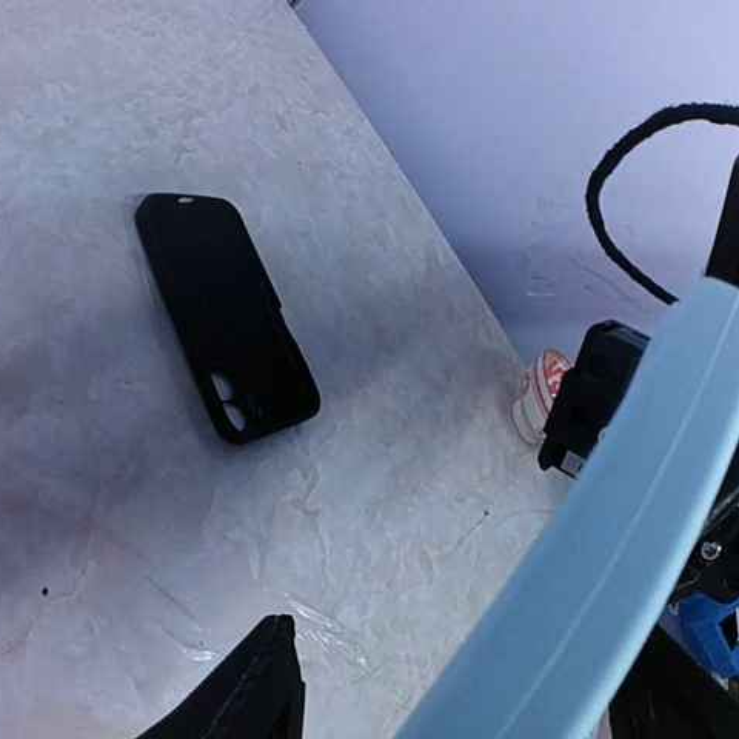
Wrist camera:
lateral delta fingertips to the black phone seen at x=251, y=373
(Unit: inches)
My estimate is 4.2 in to the left.

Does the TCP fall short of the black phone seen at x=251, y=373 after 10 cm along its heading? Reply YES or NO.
YES

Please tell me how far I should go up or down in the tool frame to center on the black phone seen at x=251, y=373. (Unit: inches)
Shift 1.5 in down.

